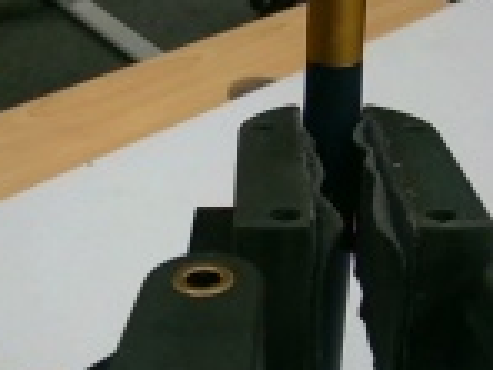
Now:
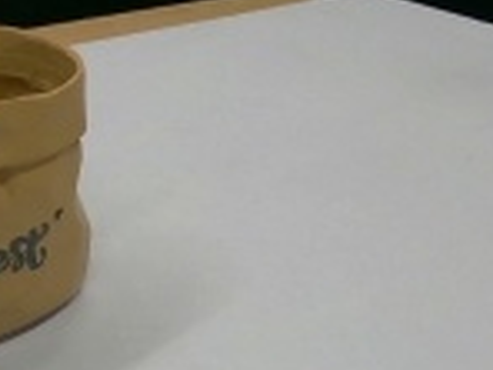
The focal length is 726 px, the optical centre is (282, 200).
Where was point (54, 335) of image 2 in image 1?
out of view
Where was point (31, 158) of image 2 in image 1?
out of view
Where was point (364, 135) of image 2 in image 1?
hidden
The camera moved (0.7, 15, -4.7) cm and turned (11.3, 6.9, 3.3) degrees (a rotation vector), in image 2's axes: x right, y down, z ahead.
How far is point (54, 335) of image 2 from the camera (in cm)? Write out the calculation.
Match in image 1: out of view, so can't triangulate
Depth: about 21.9 cm
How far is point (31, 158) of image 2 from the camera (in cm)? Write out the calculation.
Match in image 1: out of view, so can't triangulate
Depth: about 19.3 cm
